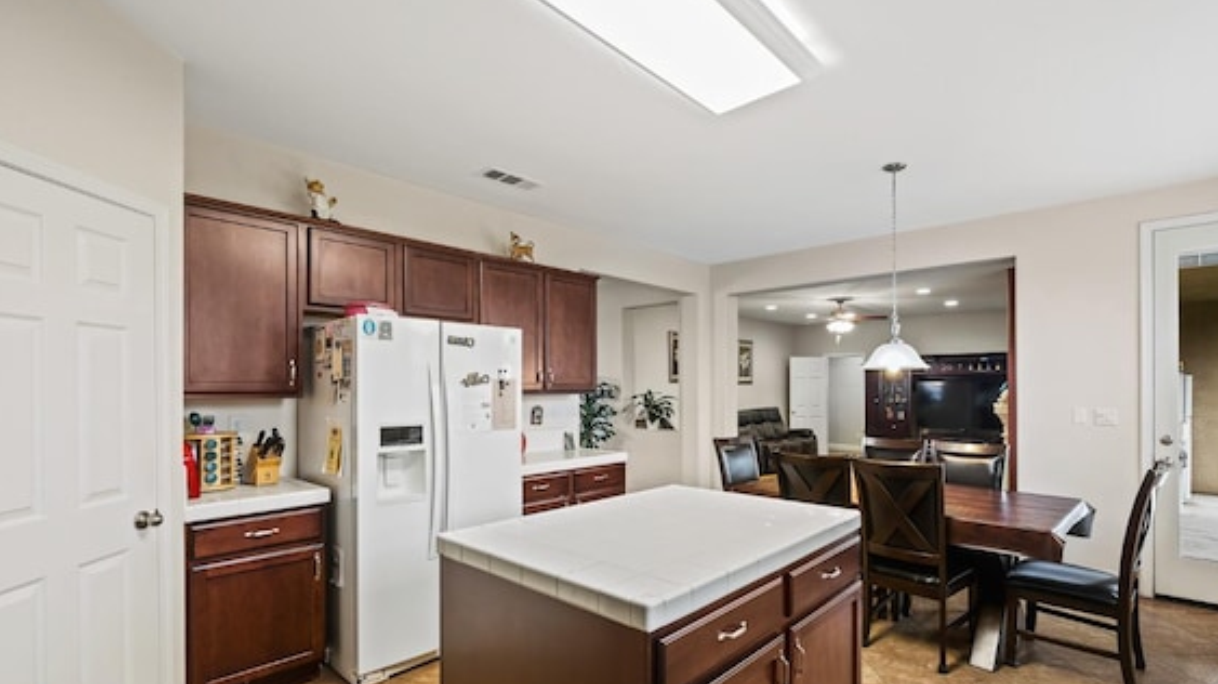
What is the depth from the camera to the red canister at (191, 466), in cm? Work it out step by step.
Opposite edges: (186, 440), (192, 500)
True size across the view ≈ 26.0 cm
Size in the image = √((192 − 186)² + (500 − 440)²) = 60 px
Focal length ≈ 590 px
Depth = focal length × true size ÷ size in the image = 590 × 26.0 ÷ 60 = 255.7 cm
